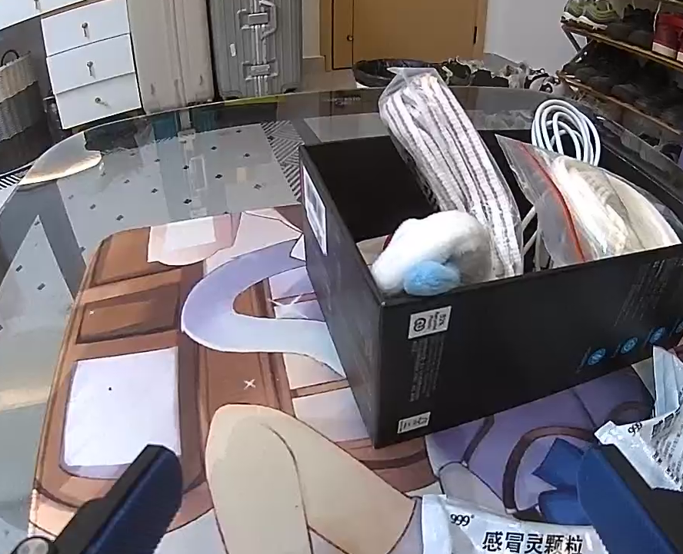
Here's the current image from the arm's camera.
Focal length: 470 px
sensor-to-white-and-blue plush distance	135 mm
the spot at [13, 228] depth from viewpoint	328 mm
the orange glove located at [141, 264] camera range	no orange glove in this image
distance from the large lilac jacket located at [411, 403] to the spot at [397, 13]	can't see any large lilac jacket
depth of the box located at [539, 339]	158 mm
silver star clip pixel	silver star clip not found
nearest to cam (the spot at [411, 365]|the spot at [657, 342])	the spot at [411, 365]
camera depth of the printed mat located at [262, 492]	158 mm
